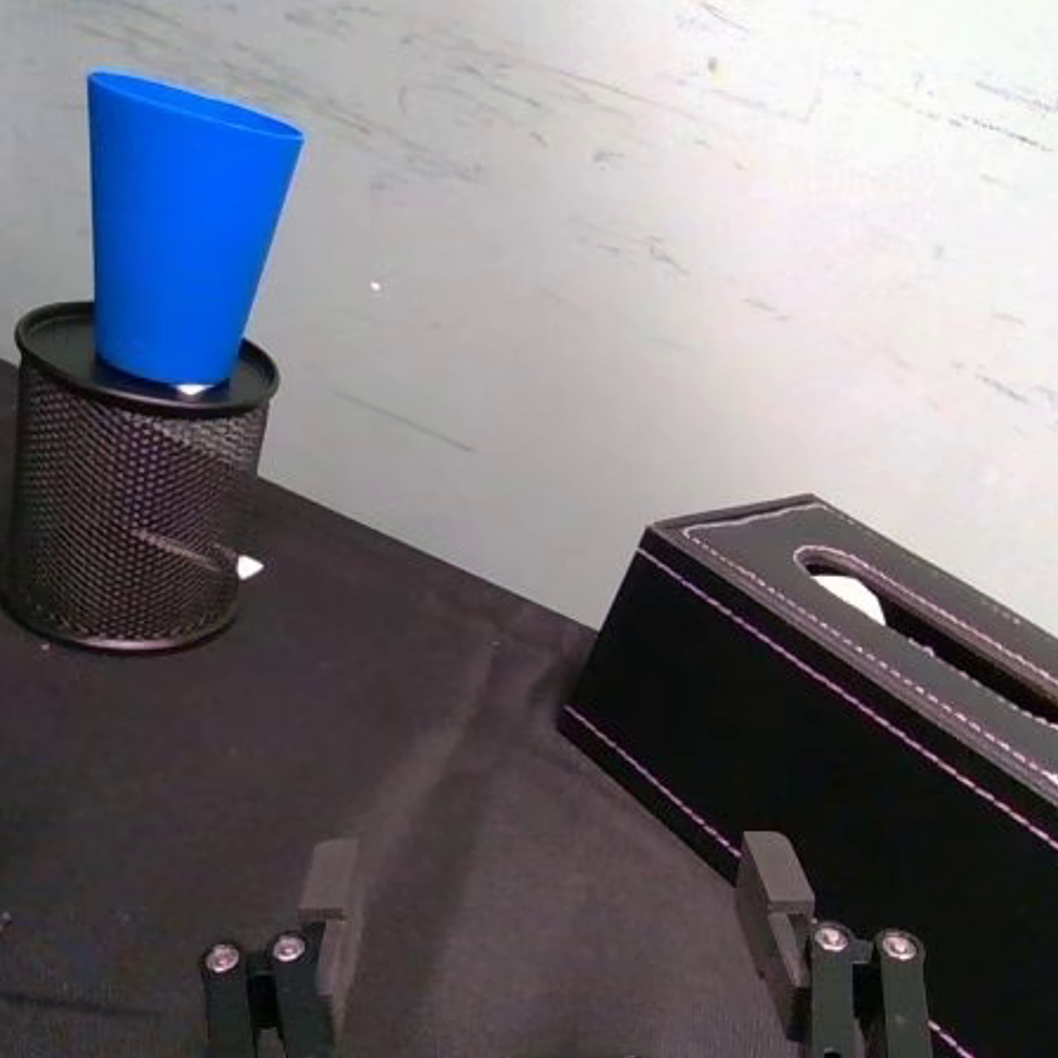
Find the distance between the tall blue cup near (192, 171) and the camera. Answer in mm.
The distance between the lens and the tall blue cup near (192, 171) is 260 mm.
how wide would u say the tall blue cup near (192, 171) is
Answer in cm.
The breadth of the tall blue cup near (192, 171) is about 5.1 cm.
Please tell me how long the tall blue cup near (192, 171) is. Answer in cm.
The length of the tall blue cup near (192, 171) is about 9.4 cm.
